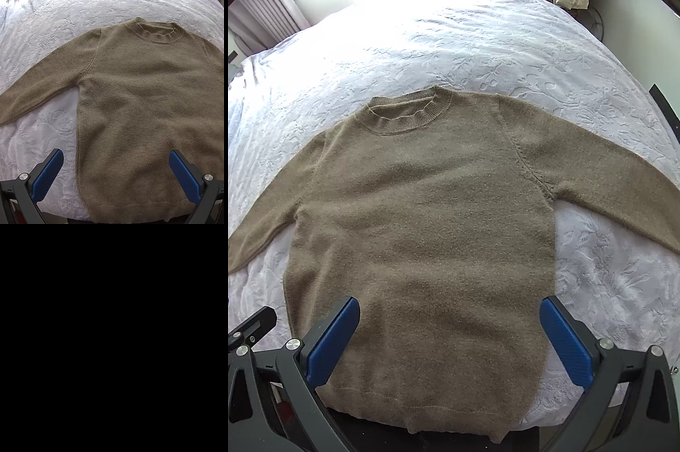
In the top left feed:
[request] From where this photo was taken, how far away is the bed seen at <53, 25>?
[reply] 33.4 cm
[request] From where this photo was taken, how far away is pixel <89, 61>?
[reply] 29.6 cm
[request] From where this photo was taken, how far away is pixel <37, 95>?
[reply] 30.1 cm
